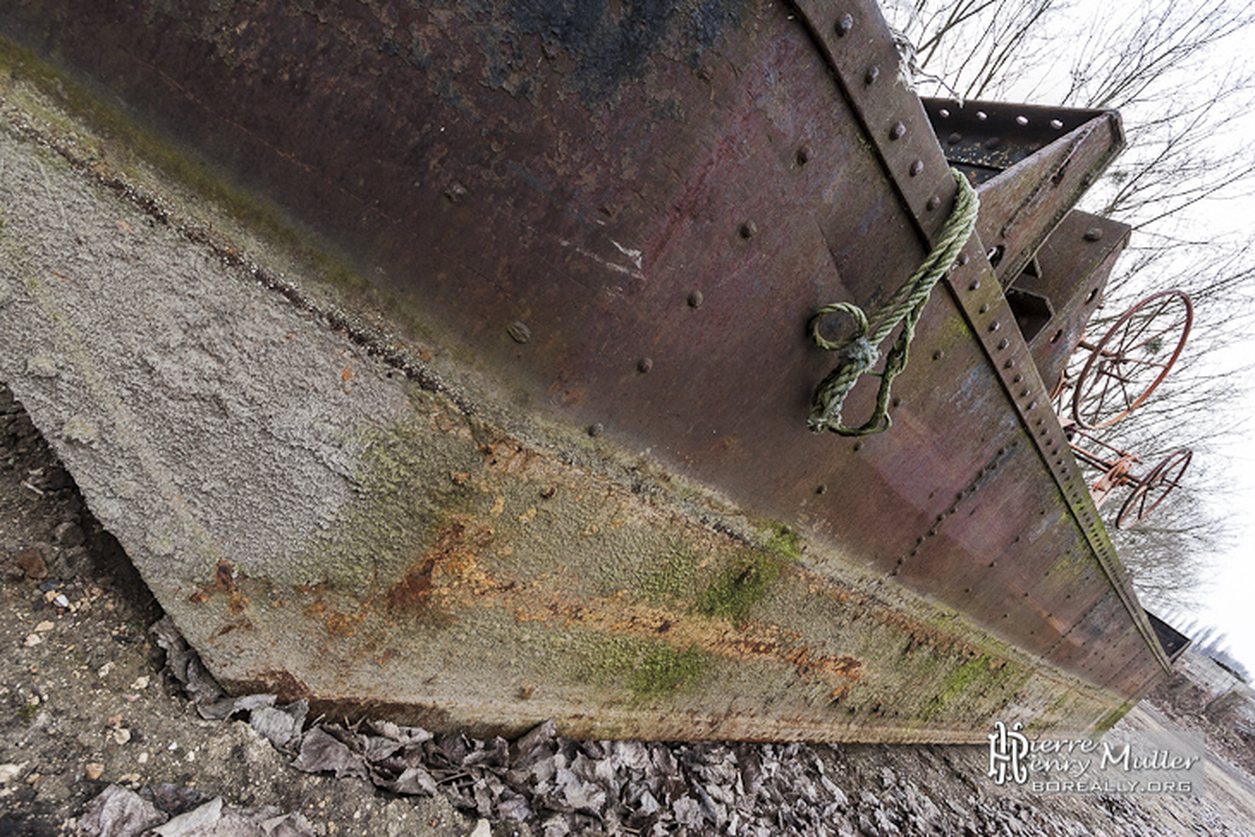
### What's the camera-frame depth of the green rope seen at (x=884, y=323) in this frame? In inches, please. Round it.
50

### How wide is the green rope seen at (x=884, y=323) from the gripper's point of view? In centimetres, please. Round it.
15

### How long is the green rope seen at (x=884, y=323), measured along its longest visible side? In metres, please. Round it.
0.50

